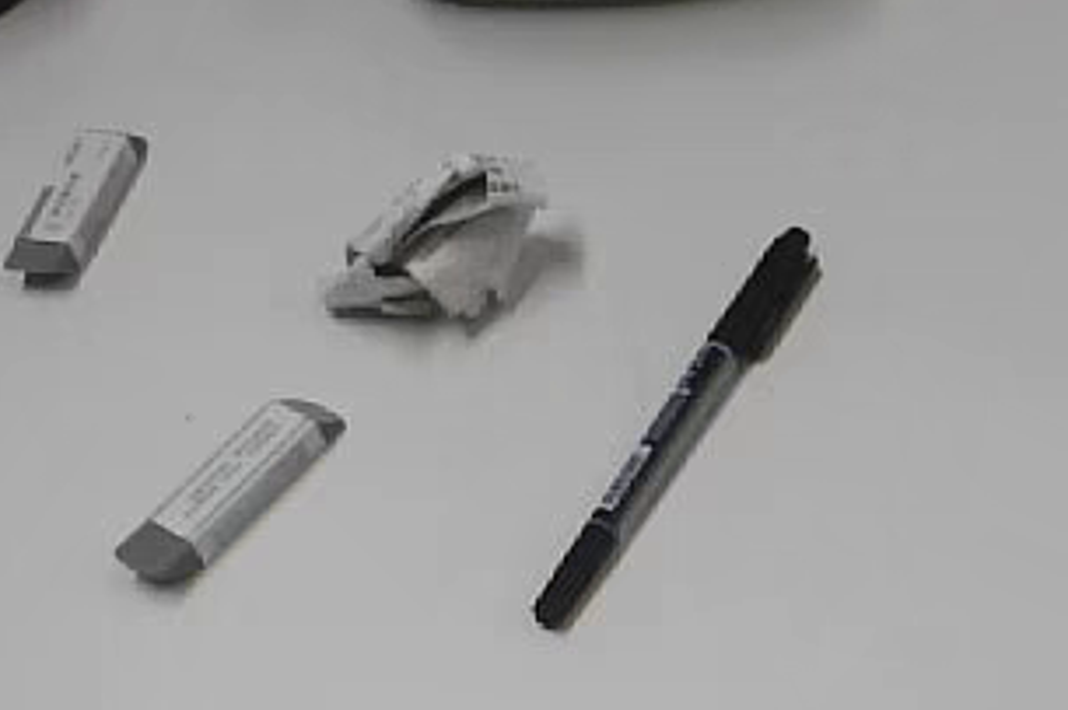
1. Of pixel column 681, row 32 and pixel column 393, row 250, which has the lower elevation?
Pixel column 681, row 32.
